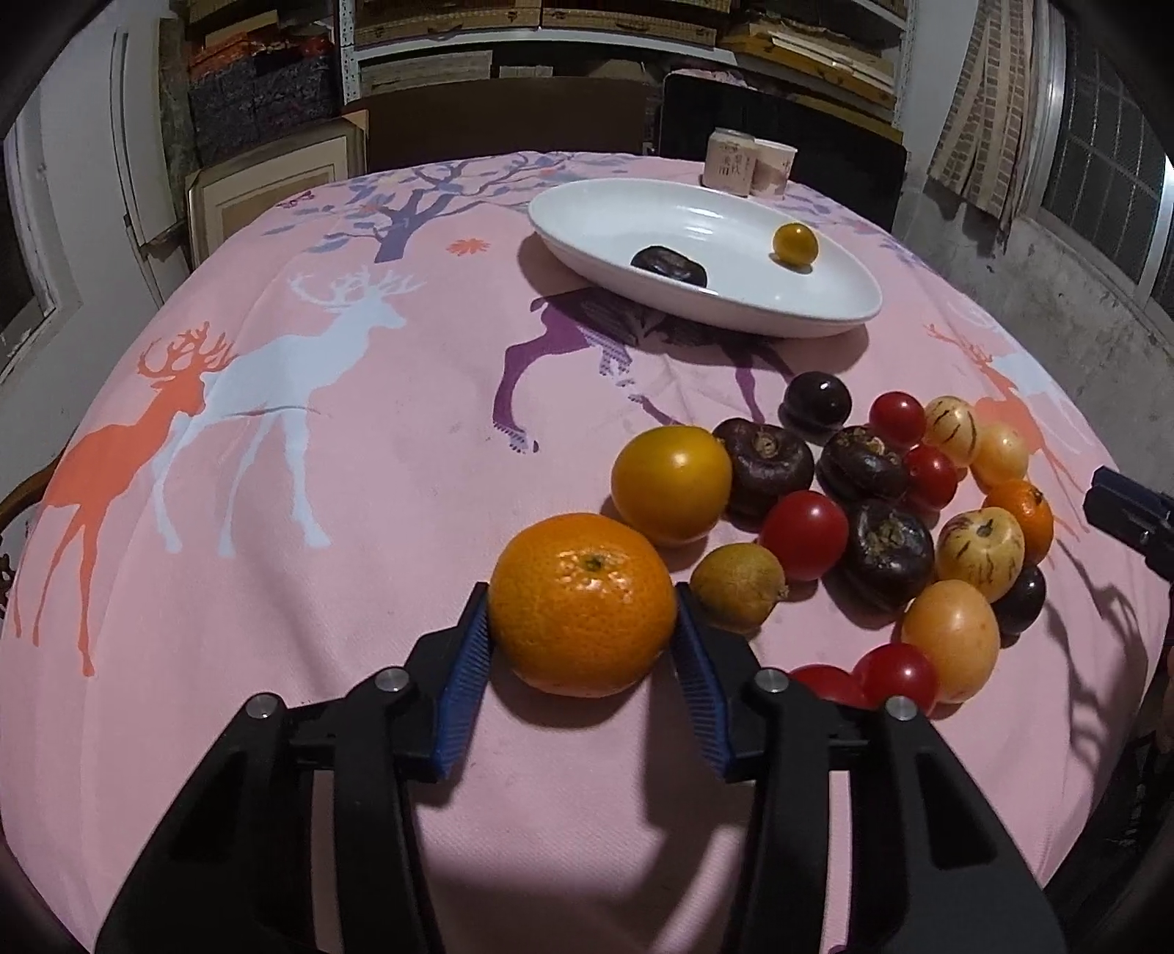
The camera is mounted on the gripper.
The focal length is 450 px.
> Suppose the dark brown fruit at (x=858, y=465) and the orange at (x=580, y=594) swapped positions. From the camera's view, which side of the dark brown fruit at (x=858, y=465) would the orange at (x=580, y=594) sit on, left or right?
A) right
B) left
A) right
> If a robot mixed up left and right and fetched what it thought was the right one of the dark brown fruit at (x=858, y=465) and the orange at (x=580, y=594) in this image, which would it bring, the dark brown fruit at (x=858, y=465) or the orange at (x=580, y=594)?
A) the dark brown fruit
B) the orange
B) the orange
